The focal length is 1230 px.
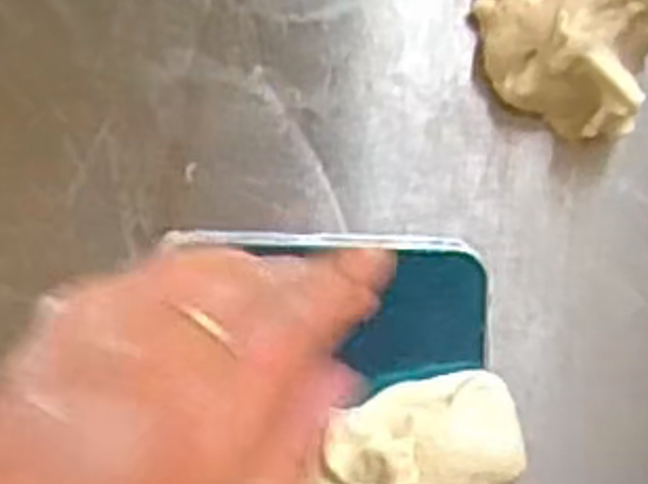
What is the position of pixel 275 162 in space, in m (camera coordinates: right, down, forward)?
(-0.016, -0.027, 0.414)

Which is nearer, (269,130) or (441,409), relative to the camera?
(441,409)

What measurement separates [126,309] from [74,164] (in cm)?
12.6

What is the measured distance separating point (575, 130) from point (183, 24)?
5.27 inches

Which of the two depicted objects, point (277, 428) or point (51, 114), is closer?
point (277, 428)

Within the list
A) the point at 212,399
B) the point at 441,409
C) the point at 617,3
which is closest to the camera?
the point at 212,399

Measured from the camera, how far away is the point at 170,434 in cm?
26.8

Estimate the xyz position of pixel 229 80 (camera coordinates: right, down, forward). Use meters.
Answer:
(-0.031, -0.053, 0.412)

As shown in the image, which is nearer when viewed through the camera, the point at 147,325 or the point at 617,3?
the point at 147,325

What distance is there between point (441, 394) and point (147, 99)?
0.141 metres

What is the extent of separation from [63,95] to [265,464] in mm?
175

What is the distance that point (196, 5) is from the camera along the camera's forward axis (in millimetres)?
411

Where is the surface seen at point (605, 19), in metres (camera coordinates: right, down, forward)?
(0.090, -0.071, 0.390)

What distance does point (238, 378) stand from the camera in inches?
10.87

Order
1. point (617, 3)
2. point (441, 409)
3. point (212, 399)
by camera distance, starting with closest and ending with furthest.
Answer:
point (212, 399)
point (441, 409)
point (617, 3)

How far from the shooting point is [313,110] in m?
0.418

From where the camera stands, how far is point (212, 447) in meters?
0.272

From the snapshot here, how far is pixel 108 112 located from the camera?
411 mm

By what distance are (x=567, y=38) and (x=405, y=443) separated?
13.9 centimetres

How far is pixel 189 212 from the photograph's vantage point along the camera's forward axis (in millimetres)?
414

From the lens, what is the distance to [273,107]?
1.356 feet

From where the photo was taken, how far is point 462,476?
0.347m
